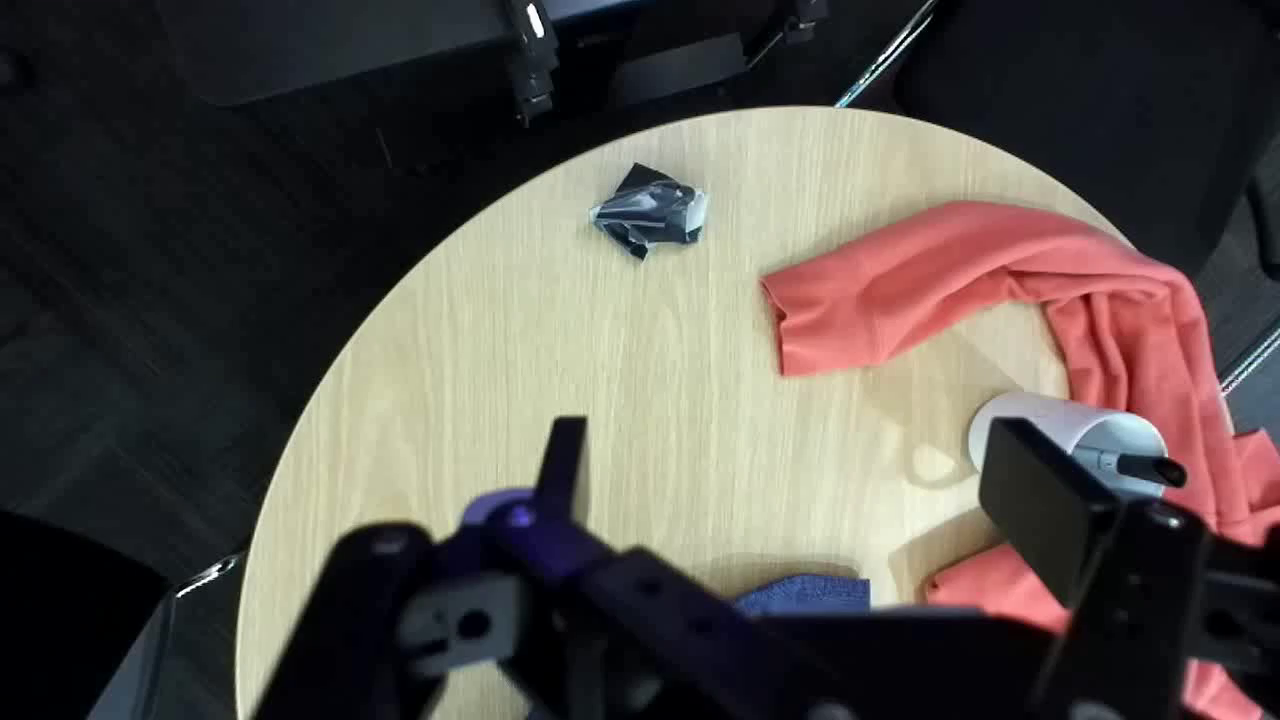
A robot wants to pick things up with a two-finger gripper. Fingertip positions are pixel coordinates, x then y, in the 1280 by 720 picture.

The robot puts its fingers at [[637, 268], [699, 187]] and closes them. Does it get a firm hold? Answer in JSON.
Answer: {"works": true}

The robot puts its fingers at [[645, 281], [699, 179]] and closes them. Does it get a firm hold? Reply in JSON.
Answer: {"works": true}

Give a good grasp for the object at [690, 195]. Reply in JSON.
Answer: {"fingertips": [[598, 190], [702, 245]]}

